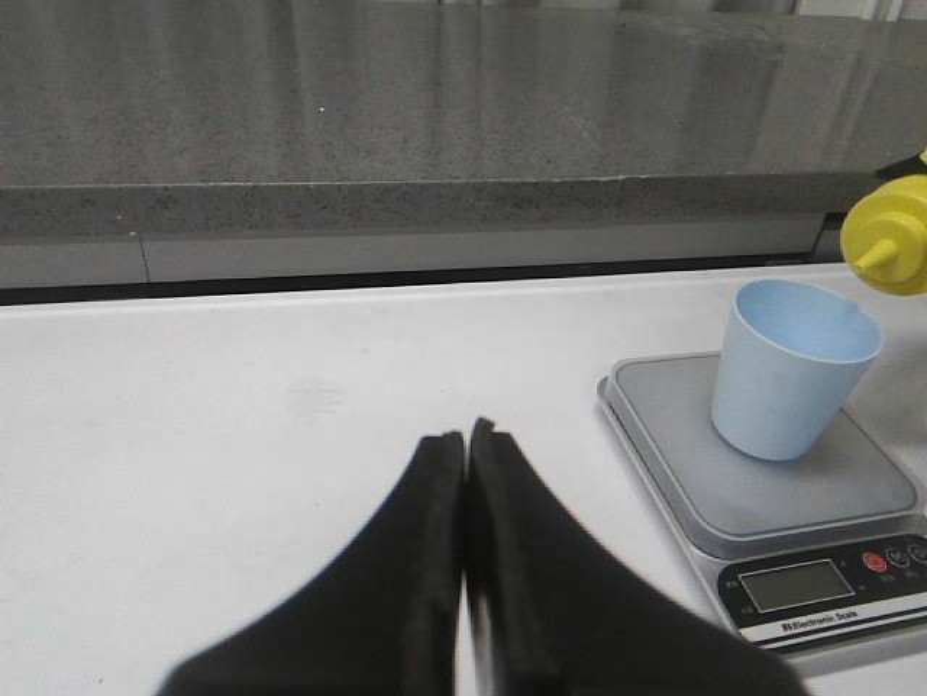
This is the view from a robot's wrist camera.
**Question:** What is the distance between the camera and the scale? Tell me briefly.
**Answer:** Depth: 37.8 cm.

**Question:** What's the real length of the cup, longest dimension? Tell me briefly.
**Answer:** Around 10.0 cm, longest side.

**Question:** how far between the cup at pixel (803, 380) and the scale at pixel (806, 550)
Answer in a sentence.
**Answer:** The distance is about 9.3 cm.

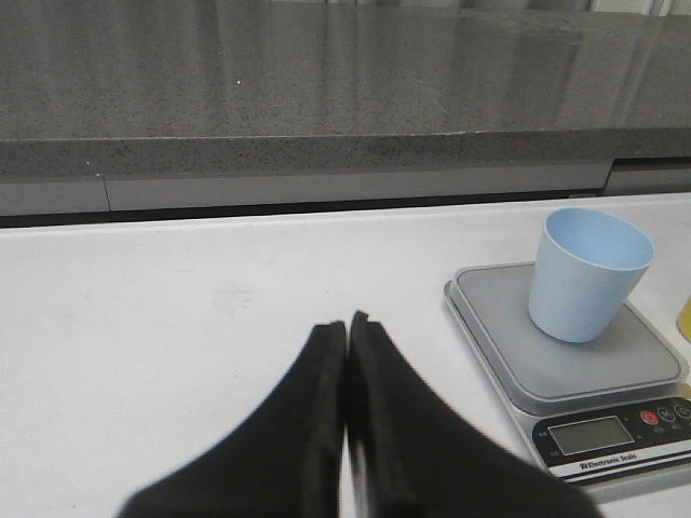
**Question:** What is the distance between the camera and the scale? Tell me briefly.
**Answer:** Depth: 37.9 cm.

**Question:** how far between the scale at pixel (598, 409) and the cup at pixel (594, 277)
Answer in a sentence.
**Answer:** The distance is about 9.8 cm.

